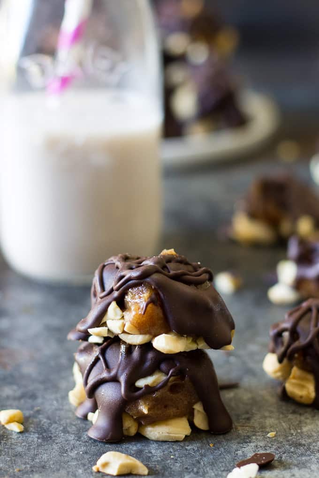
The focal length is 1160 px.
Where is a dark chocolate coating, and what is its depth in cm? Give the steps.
Pixel: (172, 293)
Endpoints: (95, 276), (230, 314)
Size in the image = √((230 - 95)² + (314 - 276)²) = 140 px
Physical size ≈ 4.0 cm
Depth = focal length · physical size / size in the image = 1160 · 4.0 / 140 = 33.1 cm
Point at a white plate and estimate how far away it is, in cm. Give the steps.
Pixel: (227, 137)
Endpoints: (164, 164), (278, 112)
Size in the image = √((278 - 164)² + (164 - 112)²) = 125 px
Physical size ≈ 6.9 cm
Depth = focal length · physical size / size in the image = 1160 · 6.9 / 125 = 64.0 cm
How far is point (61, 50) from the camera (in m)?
0.44
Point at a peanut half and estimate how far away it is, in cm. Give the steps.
Pixel: (167, 429)
Endpoints: (139, 432), (190, 428)
Size in the image = √((190 - 139)² + (432 - 428)²) = 51 px
Physical size ≈ 1.5 cm
Depth = focal length · physical size / size in the image = 1160 · 1.5 / 51 = 34.1 cm
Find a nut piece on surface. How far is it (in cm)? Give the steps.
Pixel: (119, 464)
Endpoints: (96, 462), (147, 468)
Size in the image = √((147 - 96)² + (468 - 462)²) = 51 px
Physical size ≈ 1.4 cm
Depth = focal length · physical size / size in the image = 1160 · 1.4 / 51 = 31.8 cm
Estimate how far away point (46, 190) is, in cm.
44.1
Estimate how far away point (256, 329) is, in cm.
41.4
